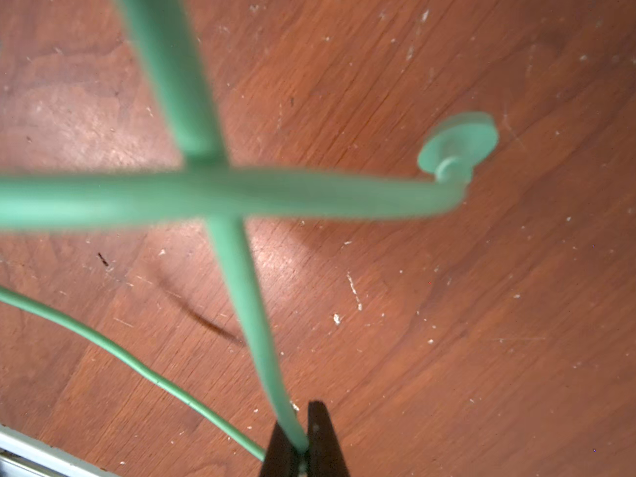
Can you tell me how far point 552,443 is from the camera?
0.637 feet

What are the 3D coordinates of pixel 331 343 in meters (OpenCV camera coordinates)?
(0.006, 0.047, 0.159)

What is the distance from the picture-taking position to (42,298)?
0.143m

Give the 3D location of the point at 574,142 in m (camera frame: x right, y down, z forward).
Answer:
(0.095, -0.034, 0.127)

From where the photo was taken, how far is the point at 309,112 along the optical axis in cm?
11.8

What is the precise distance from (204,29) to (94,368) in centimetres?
15.5

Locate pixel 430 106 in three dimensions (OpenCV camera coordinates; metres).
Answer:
(0.040, -0.044, 0.120)

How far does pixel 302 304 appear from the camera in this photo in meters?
0.150

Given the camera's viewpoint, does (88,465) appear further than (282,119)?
Yes

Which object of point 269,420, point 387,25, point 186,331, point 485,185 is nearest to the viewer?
point 387,25

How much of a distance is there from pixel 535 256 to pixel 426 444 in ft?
0.376

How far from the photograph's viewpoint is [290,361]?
16.3 cm

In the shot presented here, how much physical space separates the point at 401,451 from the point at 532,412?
73 mm

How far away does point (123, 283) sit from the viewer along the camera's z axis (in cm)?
14.2

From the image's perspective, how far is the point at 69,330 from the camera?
0.151 metres

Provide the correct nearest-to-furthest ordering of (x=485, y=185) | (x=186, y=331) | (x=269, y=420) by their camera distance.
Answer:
(x=485, y=185) < (x=186, y=331) < (x=269, y=420)

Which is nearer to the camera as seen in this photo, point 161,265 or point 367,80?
point 367,80

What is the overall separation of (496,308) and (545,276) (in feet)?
0.078

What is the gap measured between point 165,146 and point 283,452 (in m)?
0.102

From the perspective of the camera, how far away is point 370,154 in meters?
0.125

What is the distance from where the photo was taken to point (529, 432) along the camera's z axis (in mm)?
190

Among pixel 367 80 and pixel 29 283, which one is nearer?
pixel 367 80

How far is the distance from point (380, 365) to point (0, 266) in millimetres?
177
